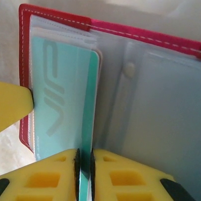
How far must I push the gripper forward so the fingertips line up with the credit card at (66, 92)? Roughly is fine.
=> 0.02 m
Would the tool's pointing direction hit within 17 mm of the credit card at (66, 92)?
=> No
